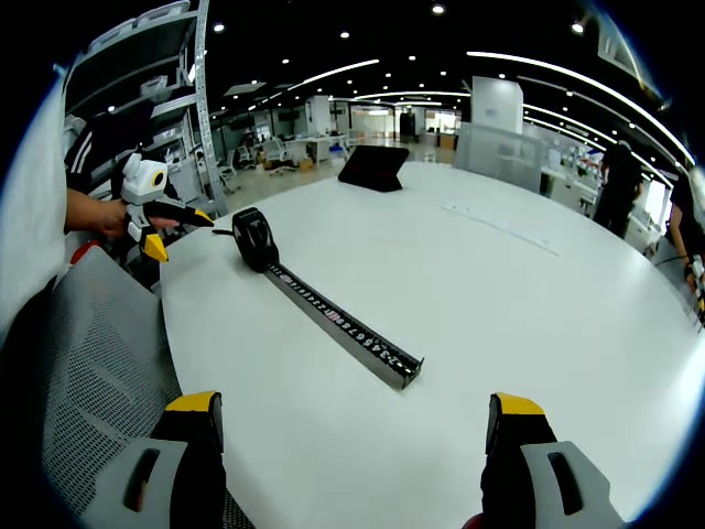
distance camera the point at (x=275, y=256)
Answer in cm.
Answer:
32.0 centimeters
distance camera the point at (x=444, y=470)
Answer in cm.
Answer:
11.9 centimeters
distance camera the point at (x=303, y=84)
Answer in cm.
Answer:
380.3 centimeters
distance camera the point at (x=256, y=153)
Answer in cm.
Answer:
403.3 centimeters
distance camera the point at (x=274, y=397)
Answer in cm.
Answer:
17.4 centimeters
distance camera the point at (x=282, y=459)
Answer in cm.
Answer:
13.0 centimeters
